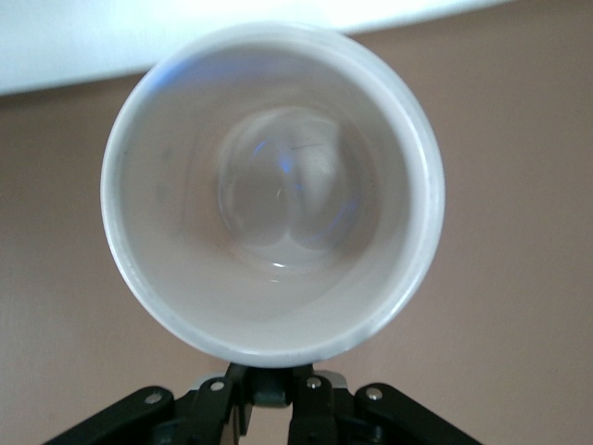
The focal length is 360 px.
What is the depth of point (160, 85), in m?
0.10
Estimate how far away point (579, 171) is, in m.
0.21
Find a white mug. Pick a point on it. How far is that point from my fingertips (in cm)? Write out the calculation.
Where the fingertips would meet: at (275, 354), depth ≈ 16.4 cm
White mug: at (272, 183), depth ≈ 17.6 cm
Forward = object depth − fingertip depth = 17.6 − 16.4 = 1.2 cm
Right of the fingertips ≈ -0.2 cm
Down from the fingertips ≈ -8.0 cm
Total distance = √(forward² + right² + down²) = √(1.2² + (-0.2)² + (-8.0)²) = 8.1 cm
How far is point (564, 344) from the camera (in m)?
0.21
